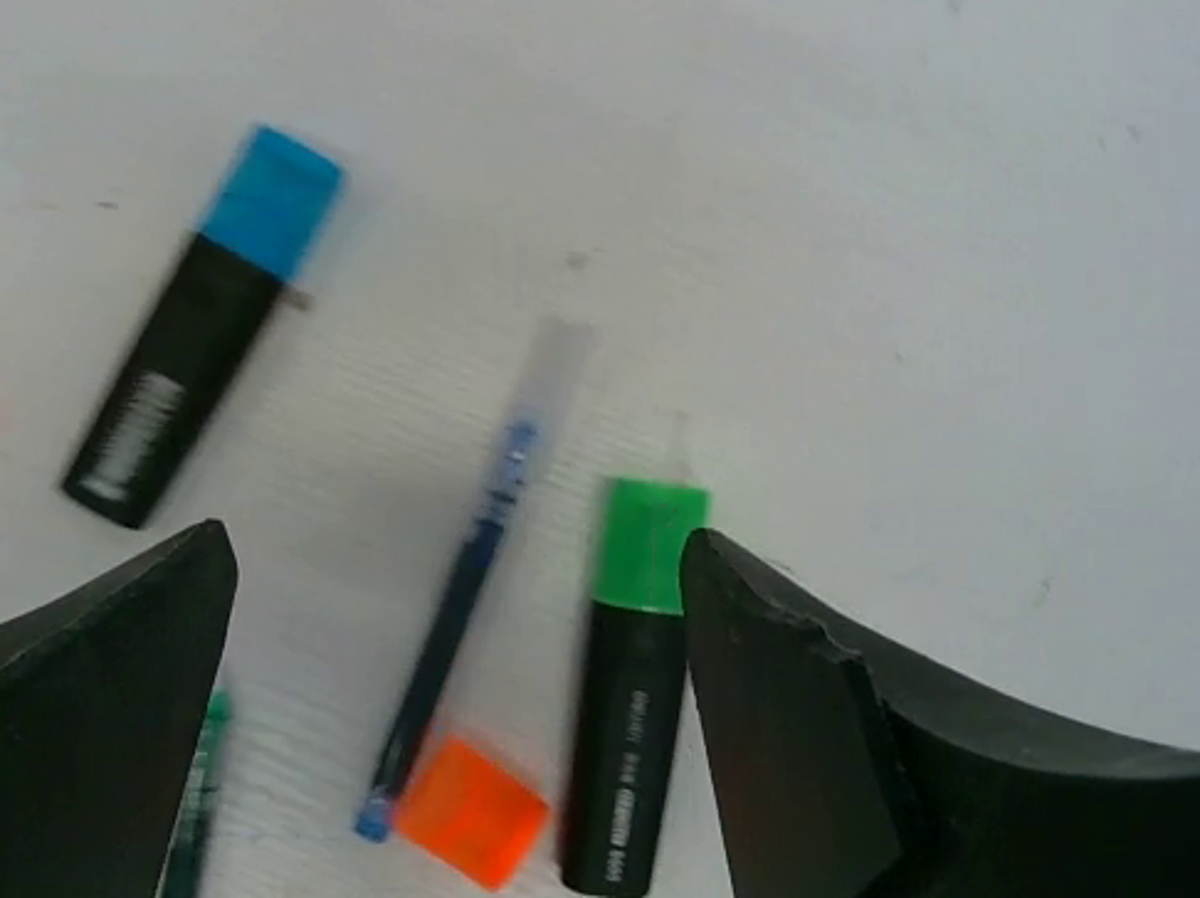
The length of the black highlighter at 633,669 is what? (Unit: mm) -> 104 mm
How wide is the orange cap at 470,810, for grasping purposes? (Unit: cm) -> 3.2 cm
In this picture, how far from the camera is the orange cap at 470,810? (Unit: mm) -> 242 mm
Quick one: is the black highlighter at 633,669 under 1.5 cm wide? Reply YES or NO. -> NO
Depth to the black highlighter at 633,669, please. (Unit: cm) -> 24.1 cm
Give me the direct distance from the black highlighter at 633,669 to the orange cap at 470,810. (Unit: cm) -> 5.4 cm
